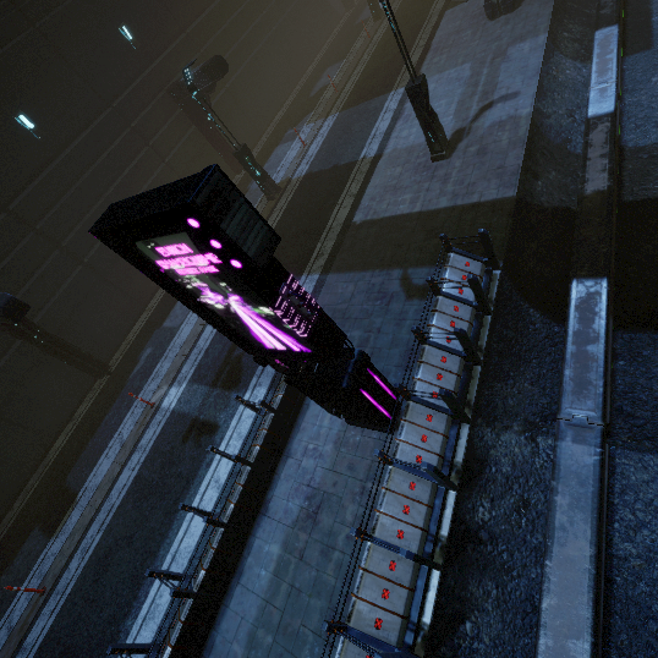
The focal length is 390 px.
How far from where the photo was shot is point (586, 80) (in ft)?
39.8

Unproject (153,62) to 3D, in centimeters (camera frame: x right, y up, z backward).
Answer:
(-790, 1201, -1701)

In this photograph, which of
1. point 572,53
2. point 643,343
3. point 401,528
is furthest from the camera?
point 572,53

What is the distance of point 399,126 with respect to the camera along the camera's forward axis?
14.6 meters

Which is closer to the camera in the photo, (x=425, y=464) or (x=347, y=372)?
(x=425, y=464)

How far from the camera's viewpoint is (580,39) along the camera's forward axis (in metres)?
13.2

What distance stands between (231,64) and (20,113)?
11.0 m

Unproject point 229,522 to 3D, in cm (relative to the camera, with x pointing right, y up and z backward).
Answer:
(-200, -386, -807)

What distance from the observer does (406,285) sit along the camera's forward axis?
9962 millimetres

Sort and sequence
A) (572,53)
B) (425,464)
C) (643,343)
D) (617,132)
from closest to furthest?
(425,464) → (643,343) → (617,132) → (572,53)

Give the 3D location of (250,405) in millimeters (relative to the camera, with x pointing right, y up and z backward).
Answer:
(-1872, -1786, -9409)

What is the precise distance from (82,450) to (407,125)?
16.4 metres

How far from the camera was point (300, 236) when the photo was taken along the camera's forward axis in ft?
45.7

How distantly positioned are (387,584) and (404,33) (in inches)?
934

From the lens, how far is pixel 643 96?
10.7m

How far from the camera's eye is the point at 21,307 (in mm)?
10782

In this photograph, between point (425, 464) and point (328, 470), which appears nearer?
point (425, 464)

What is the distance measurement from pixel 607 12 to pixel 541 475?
594 inches

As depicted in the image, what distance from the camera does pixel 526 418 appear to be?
765 cm

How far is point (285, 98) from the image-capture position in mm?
23813

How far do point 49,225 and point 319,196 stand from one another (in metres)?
10.0

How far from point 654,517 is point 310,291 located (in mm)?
8963

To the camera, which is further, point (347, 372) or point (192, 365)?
point (192, 365)
